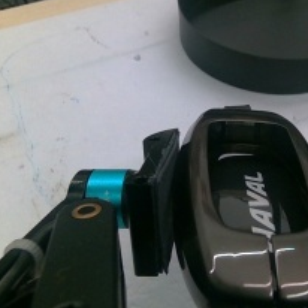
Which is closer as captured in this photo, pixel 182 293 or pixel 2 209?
pixel 182 293

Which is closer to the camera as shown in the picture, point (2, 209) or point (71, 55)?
point (2, 209)

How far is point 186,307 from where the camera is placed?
0.143 meters

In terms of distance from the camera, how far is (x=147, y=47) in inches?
10.53

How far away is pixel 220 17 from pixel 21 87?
17.0cm

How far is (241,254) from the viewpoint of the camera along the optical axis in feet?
0.246

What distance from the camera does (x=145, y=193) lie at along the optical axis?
0.076m

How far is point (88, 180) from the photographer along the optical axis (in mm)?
85

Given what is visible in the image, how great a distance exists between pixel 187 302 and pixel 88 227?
0.096 m

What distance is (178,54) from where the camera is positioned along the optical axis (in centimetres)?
25.7

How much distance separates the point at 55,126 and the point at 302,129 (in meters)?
0.158

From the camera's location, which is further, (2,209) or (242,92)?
(242,92)

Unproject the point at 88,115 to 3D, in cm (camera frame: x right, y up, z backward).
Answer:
(-4.1, 2.5, -22.6)

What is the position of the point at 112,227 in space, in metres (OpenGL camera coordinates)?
(-0.008, -0.015, -0.067)

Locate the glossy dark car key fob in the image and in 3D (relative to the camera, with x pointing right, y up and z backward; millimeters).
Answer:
(256, 220), at (28, -18, -86)

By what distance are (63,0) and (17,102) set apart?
0.457ft

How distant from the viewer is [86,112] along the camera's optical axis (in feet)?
0.748

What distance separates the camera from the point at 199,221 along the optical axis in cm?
8.2
